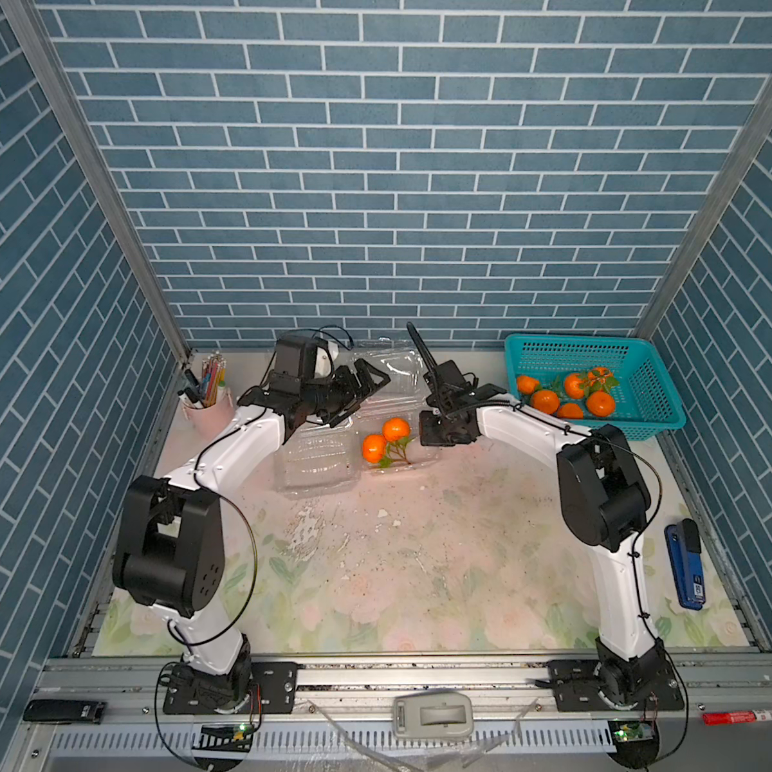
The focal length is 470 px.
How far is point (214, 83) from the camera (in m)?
0.799
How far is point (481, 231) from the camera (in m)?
1.010
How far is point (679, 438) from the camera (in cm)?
109.3
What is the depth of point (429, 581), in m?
0.865
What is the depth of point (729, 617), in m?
0.828
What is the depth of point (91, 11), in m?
0.724
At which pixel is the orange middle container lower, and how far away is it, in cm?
(601, 373), 110.3 cm
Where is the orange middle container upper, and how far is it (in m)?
(573, 382), 1.098 m
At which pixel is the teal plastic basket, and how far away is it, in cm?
(646, 406), 108.4 cm
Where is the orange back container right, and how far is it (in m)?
(599, 403), 1.076 m
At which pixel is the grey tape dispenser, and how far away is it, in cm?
(422, 715), 70.5 cm
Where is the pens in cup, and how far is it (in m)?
(201, 392), 1.003 m
